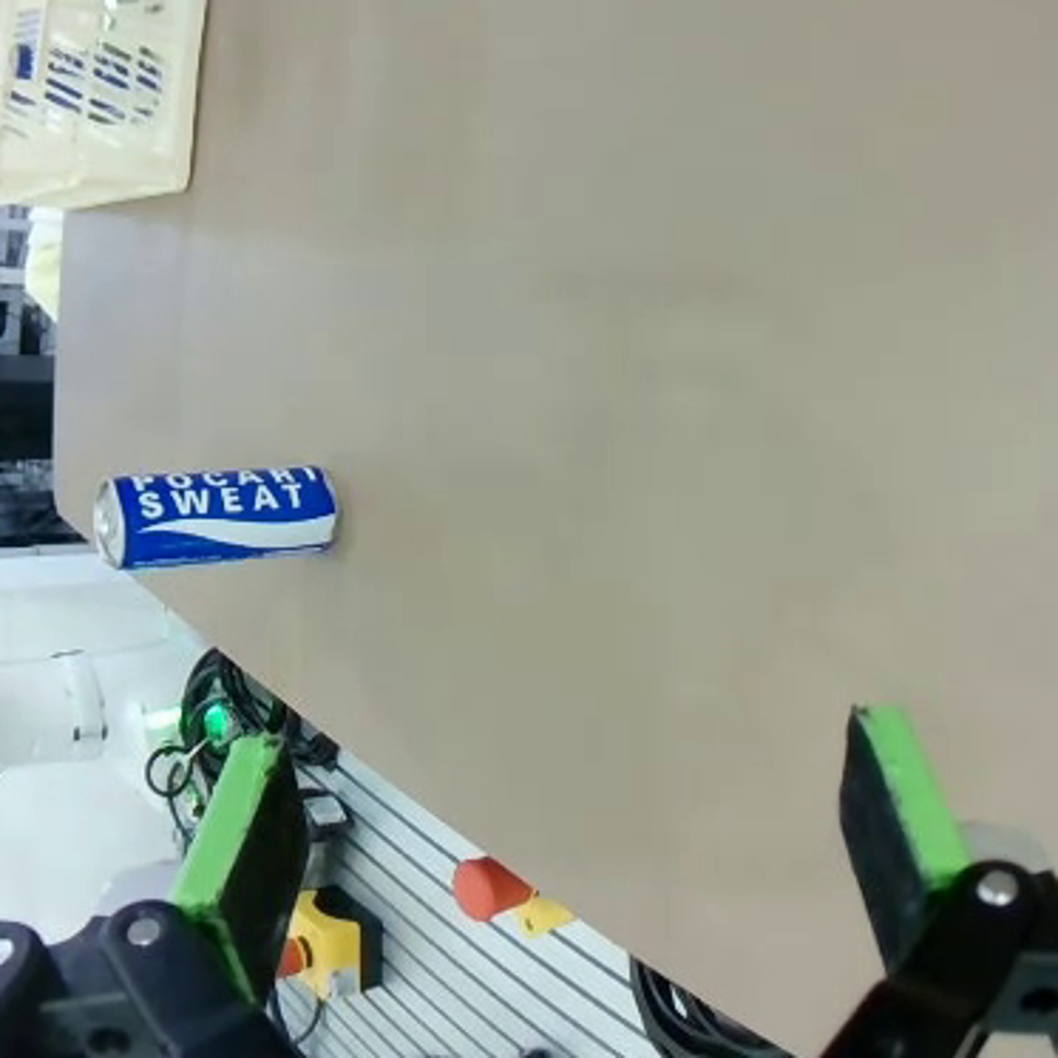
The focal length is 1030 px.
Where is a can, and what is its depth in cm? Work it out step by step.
Location: (276, 511)
Edges: (94, 524), (334, 511)
Span in the image = √((334 - 94)² + (524 - 511)²) = 240 px
Physical span ≈ 12.6 cm
Distance = focal length · physical span / span in the image = 1030 · 12.6 / 240 = 54.1 cm
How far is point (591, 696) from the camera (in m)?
0.399
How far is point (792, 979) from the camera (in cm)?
31.0
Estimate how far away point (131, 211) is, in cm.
89.3
